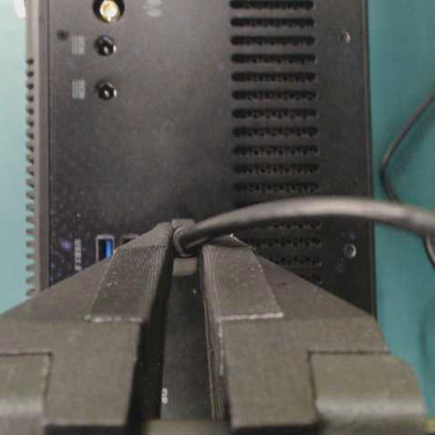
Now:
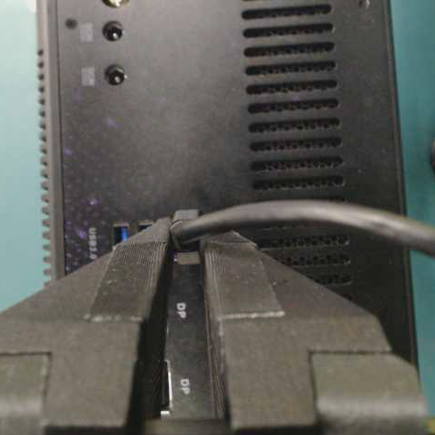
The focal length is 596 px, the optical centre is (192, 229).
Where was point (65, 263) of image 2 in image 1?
[50, 273]
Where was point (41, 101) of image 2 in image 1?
[30, 110]
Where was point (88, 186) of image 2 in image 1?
[74, 199]
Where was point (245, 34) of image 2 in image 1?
[233, 58]
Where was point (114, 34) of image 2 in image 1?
[105, 48]
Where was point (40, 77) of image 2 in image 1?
[29, 86]
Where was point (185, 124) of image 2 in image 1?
[172, 142]
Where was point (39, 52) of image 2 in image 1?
[29, 61]
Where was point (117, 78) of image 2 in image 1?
[106, 93]
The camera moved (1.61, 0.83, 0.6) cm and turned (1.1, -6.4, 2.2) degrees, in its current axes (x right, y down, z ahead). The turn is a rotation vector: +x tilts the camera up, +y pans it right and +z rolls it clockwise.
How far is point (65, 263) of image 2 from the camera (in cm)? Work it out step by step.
In image 1: (50, 273)
Lens distortion: small
With the camera's turn undone = (50, 273) rotated by (-1.1, 6.4, -2.2) degrees = (121, 288)
Parallax in x = 121 - 65 = 56 px
Pixels from centre = 121 - 192 = -71 px
Depth = (focal length * move right - pixels from centre * move ahead) / parallax = (596 * 1.61 - (-71) * 0.6) / 56 = (959.56 - (-42.6)) / 56 = 1002.16 / 56 = 17.9 cm
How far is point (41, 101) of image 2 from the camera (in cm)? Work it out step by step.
In image 1: (30, 110)
Lens distortion: small
With the camera's turn undone = (30, 110) rotated by (-1.1, 6.4, -2.2) degrees = (96, 129)
Parallax in x = 96 - 41 = 55 px
Pixels from centre = 96 - 192 = -96 px
Depth = (focal length * move right - pixels from centre * move ahead) / parallax = (596 * 1.61 - (-96) * 0.6) / 55 = (959.56 - (-57.6)) / 55 = 1017.16 / 55 = 18.5 cm
